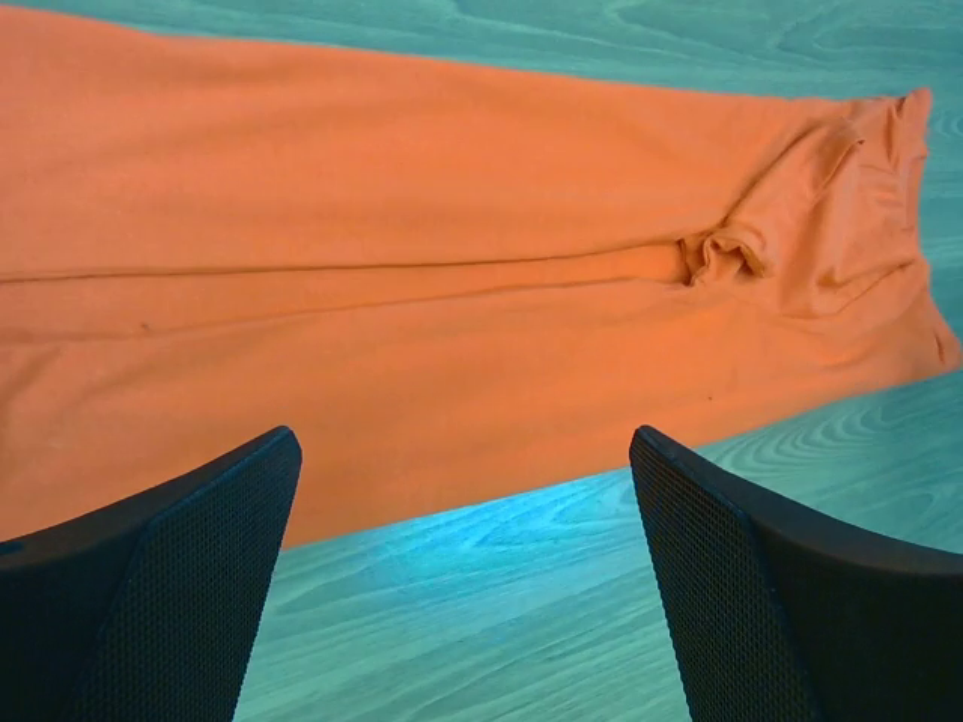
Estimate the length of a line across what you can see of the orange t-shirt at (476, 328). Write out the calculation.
Real span ≈ 22.1 cm
Endpoints: (473, 500), (482, 66)
Span in the image = √((482 − 473)² + (500 − 66)²) = 434 px
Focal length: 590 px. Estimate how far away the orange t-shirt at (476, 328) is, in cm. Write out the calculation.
Distance = focal length × real span ÷ span in the image = 590 × 22.1 ÷ 434 = 30.0 cm
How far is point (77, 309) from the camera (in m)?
0.233
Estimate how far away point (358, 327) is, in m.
0.274
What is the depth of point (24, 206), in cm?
22.6
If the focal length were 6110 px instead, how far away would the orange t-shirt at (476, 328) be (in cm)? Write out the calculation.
Distance = focal length × real span ÷ span in the image = 6110 × 22.1 ÷ 434 = 311.1 cm
